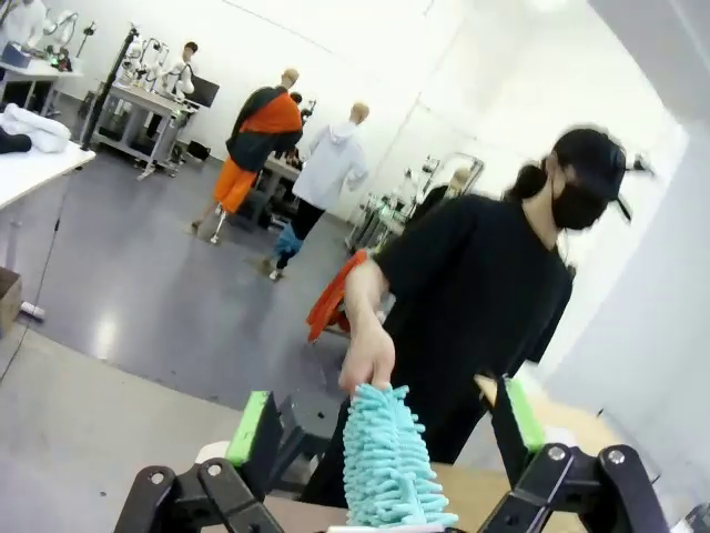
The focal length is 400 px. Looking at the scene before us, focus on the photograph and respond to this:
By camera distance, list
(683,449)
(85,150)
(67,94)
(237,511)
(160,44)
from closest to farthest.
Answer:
1. (237,511)
2. (85,150)
3. (683,449)
4. (160,44)
5. (67,94)

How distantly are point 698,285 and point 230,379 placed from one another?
10.219 ft

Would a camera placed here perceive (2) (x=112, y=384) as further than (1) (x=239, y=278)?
No

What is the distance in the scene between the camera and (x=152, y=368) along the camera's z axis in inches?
72.55

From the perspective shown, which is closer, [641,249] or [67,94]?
[641,249]

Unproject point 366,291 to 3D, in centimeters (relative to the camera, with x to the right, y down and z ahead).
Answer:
(0.6, 0.7, 67.8)

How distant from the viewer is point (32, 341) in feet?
4.66

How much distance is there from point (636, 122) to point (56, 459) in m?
4.62

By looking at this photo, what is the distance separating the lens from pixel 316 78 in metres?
5.19

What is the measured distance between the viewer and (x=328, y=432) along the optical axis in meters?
1.51

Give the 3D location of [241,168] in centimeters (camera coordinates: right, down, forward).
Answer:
(-105.9, -103.2, 326.4)

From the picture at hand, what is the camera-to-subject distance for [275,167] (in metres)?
3.99

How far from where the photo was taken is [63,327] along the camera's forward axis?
1.66 m

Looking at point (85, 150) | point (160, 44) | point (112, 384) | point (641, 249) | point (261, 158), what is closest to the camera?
point (85, 150)

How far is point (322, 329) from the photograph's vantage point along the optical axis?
281.5 cm

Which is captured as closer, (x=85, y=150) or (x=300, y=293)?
(x=85, y=150)

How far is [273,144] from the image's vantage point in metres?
3.26

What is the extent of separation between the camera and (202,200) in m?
4.32

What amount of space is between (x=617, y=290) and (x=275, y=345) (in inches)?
84.56

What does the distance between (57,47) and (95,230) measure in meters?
3.31

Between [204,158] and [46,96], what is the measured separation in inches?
111.90

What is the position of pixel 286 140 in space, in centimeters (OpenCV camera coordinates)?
(-67.4, -128.9, 332.0)

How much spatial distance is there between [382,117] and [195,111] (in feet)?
9.11
